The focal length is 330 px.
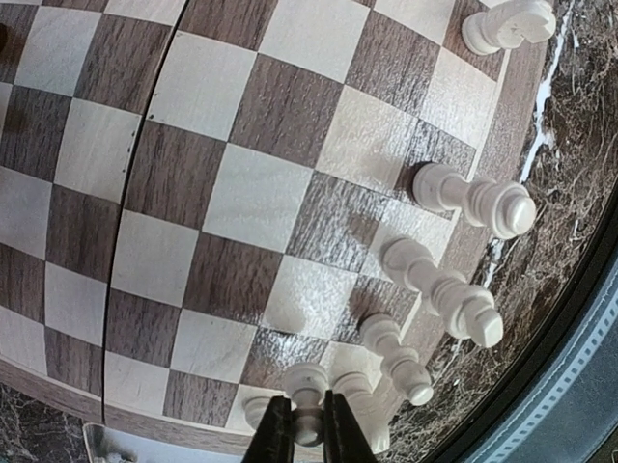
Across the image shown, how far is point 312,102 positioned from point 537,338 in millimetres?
225

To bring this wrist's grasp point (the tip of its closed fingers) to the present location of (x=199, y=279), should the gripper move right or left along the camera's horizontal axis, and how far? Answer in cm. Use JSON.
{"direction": "left", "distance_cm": 3.8}

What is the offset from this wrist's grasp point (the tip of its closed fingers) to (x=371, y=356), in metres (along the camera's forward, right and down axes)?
(0.043, 0.028, 0.000)

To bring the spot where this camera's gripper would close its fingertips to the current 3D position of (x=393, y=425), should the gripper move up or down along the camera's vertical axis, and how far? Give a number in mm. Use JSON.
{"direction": "down", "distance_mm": 74}

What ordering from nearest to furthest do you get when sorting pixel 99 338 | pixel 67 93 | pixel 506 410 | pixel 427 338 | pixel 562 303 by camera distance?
pixel 67 93
pixel 99 338
pixel 427 338
pixel 562 303
pixel 506 410

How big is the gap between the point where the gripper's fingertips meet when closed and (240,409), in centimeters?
5.6

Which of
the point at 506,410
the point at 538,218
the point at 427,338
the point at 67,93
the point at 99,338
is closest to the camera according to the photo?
the point at 67,93

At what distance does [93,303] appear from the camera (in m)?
0.11

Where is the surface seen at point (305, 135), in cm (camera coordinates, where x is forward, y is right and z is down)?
(10.4, 0.2, -3.1)

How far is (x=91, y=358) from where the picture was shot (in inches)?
4.49

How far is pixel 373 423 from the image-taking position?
0.11 metres

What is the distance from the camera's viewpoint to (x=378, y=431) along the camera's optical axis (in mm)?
104

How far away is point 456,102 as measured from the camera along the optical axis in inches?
4.29

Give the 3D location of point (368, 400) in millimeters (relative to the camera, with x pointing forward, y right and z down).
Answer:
(120, 27, 68)

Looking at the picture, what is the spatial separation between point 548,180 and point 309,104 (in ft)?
0.50

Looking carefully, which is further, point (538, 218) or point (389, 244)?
point (538, 218)

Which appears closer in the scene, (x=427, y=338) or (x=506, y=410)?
(x=427, y=338)

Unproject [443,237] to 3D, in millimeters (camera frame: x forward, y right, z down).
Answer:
(124, 57, 2)

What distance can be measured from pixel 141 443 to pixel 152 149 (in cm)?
17.7

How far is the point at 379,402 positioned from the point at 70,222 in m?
0.16

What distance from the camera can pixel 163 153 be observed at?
9.8 centimetres

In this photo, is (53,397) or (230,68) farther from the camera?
(53,397)

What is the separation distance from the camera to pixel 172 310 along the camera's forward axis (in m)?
0.11

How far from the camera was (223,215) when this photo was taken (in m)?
0.11

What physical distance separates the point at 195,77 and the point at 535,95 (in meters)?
0.14

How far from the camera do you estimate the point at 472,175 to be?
11.9 centimetres

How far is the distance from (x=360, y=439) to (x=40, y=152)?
0.13m
